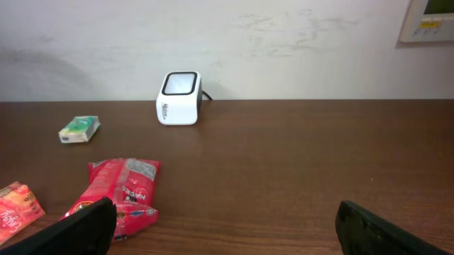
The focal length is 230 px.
the depth at the red snack packet at (120,176), in cm? Leave out the unit.
30.7

Would a 9.3 cm advance of the TCP along its approach vector fall short of the orange packet at (21,210)? True or false?
true

Which way is the orange packet at (21,210), left or right of the gripper jaws?
left

